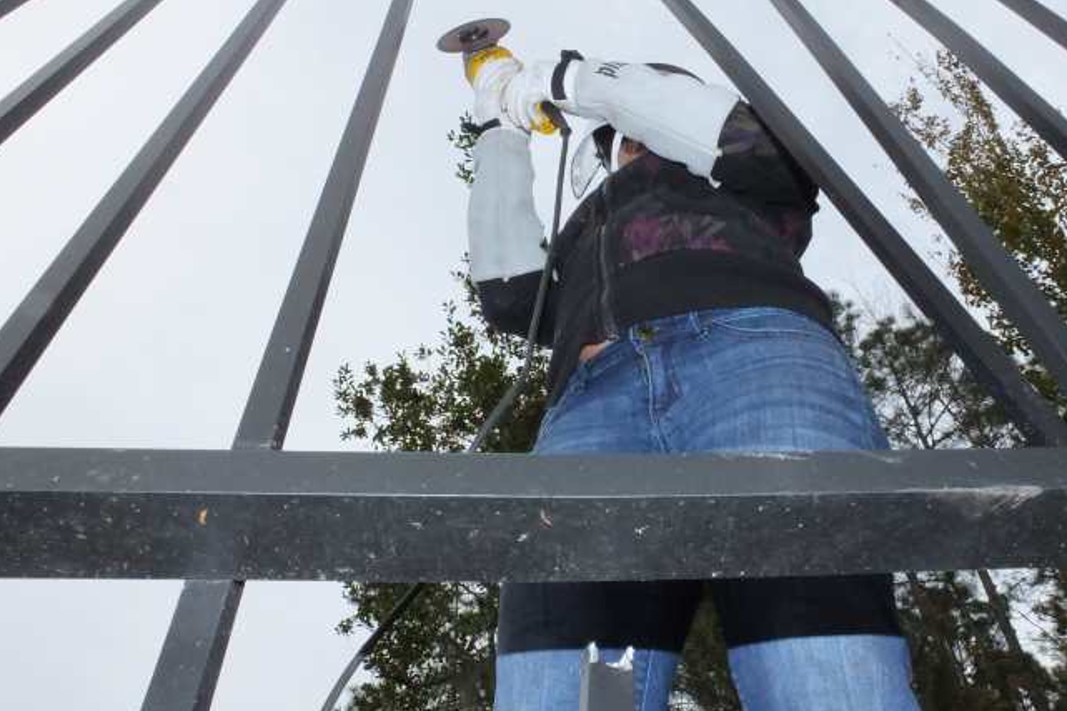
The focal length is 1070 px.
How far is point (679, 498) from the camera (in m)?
0.665
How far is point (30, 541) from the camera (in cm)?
65.9
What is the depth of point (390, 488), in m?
0.658
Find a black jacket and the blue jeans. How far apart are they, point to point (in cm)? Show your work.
Black jacket: at (671, 248), depth ≈ 142.7 cm
Blue jeans: at (778, 678), depth ≈ 107.9 cm
Difference across the image ≈ 46.9 cm
Depth difference = 142.7 - 107.9 = 34.8 cm
Total distance = √(difference across the image² + depth difference²) = √(46.9² + 34.8²) = 58.4 cm
